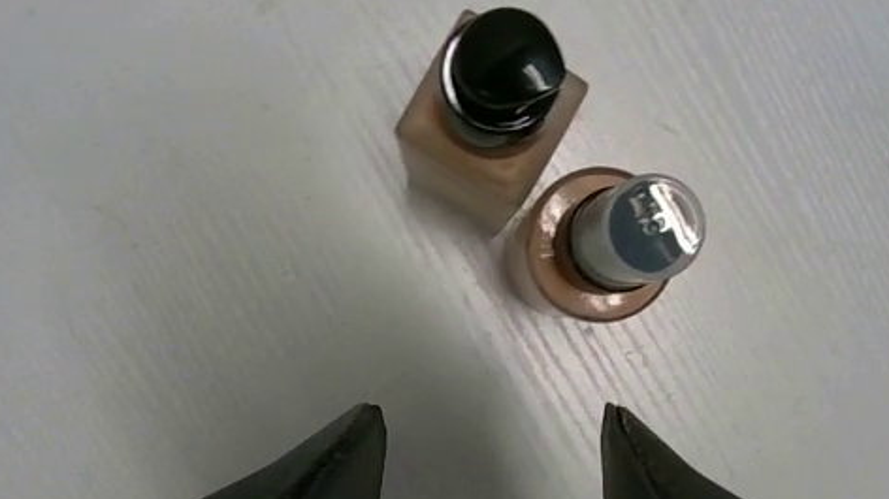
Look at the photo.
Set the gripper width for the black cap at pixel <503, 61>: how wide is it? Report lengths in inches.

0.8 in

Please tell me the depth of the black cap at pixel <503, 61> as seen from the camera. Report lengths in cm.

12.2 cm

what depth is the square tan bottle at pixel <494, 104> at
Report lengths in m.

0.123 m

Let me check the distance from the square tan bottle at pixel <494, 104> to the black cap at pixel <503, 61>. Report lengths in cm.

0.7 cm

